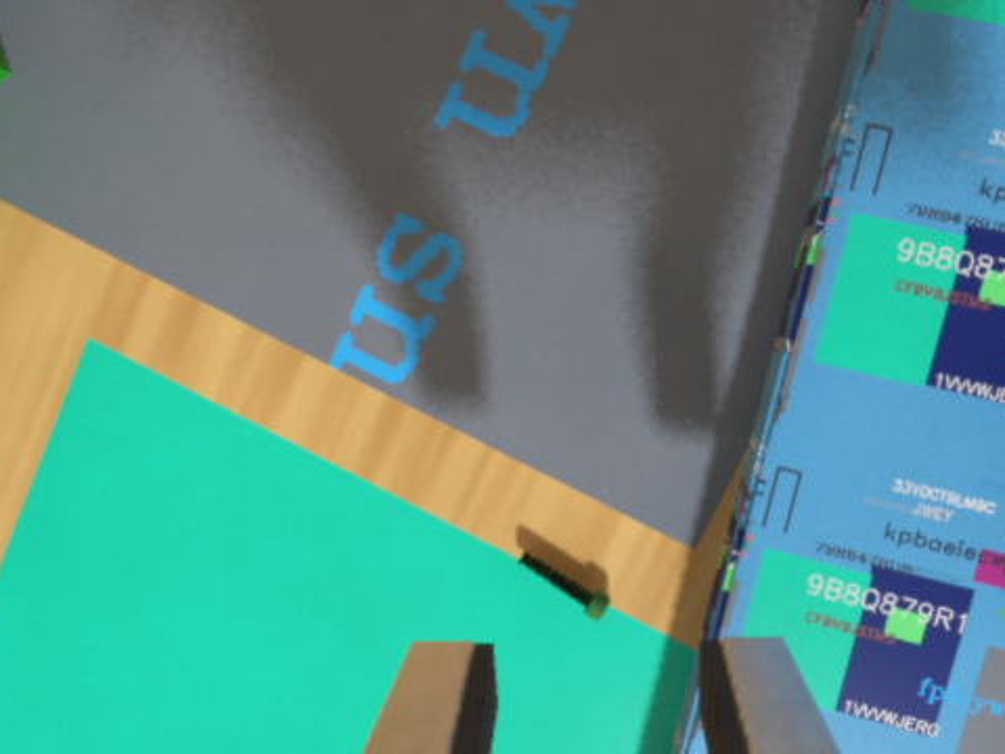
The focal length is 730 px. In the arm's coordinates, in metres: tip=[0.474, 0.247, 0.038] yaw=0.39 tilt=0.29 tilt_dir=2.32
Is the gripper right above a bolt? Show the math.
Bolt: at (568, 587)
Where the gripper would land: (613, 590)
Offset right in the image ≈ -0.007 m
Offset up in the image ≈ 0.001 m
Image right, in the arm's axes = (cos(yaw), sin(yaw)) = (cos(0.39), sin(0.39)) = (0.925, 0.380)
Image up, in the arm's axes = (-sin(yaw), cos(yaw)) = (-0.380, 0.925)
Move = offset right × image right + offset up × image up = -0.007 × (0.925, 0.380) + 0.001 × (-0.380, 0.925) = (-0.007, -0.002) m
Target = tip + move = (0.474, 0.247) + (-0.007, -0.002) = (0.467, 0.245) m
Length of the move = √((-0.007)² + (-0.002)²) = 0.007 m
Lined up (within 0.02 m)? 0.007 < 0.02, so yes
